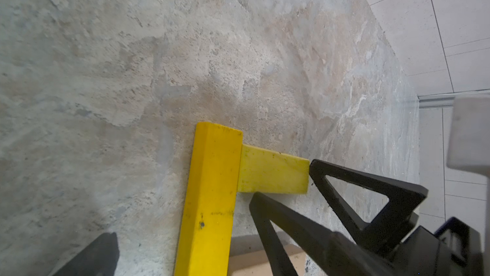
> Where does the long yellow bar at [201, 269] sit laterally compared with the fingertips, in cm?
The lateral move that lines the hand up with the long yellow bar at [201, 269] is 1.1 cm to the left.
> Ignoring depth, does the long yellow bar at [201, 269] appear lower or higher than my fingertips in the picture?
In the picture, the long yellow bar at [201, 269] appears lower than the fingertips.
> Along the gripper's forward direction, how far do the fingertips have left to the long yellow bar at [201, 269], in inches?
The forward distance from the fingertips along the approach axis to the long yellow bar at [201, 269] is 0.3 in.
